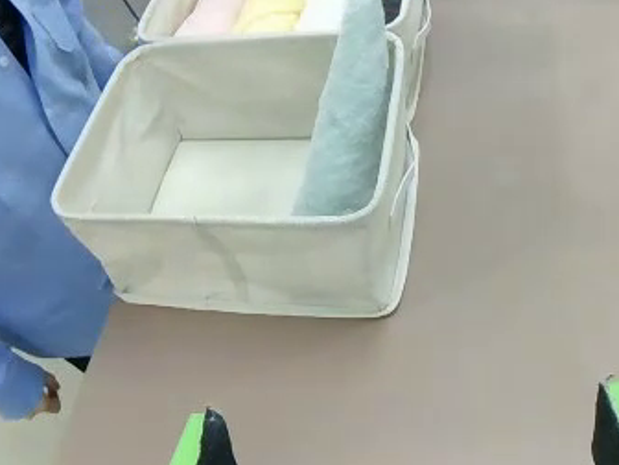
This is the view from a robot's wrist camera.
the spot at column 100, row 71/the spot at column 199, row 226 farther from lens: spot at column 100, row 71
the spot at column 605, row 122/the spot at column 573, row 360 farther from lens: spot at column 605, row 122
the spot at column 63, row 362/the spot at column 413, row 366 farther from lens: spot at column 63, row 362
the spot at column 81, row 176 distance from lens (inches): 22.7
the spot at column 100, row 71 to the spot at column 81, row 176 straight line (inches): 9.9
